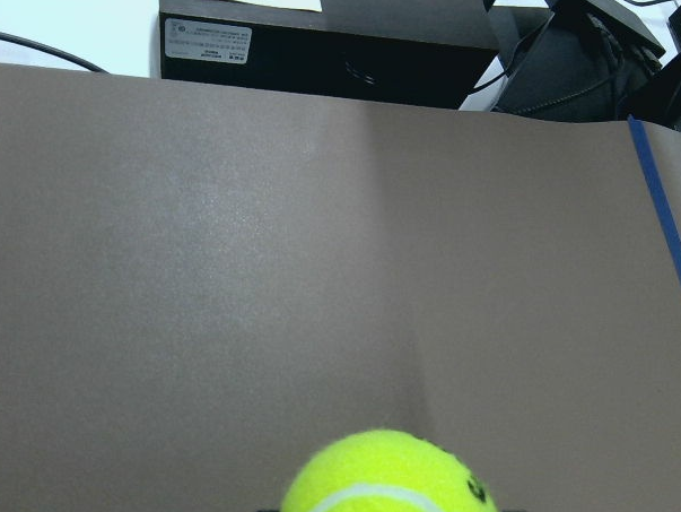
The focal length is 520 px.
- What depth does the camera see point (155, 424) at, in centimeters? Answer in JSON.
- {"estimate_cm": 17.8}
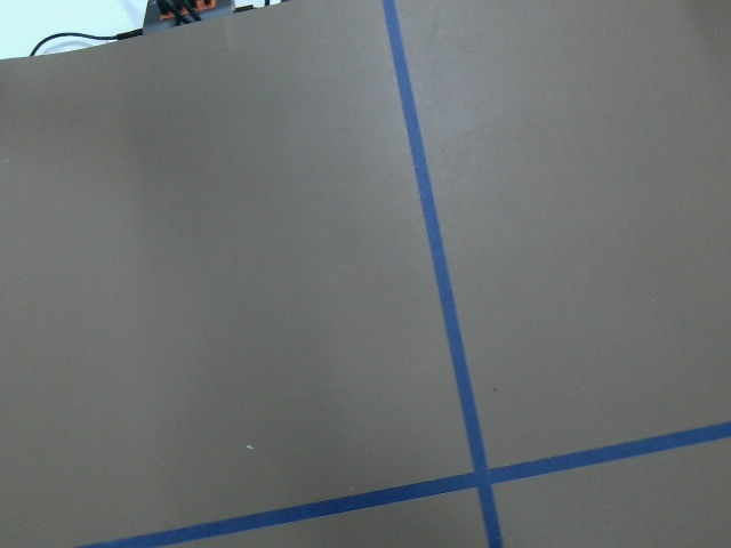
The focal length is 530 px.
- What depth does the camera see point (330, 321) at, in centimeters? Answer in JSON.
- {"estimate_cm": 40.1}
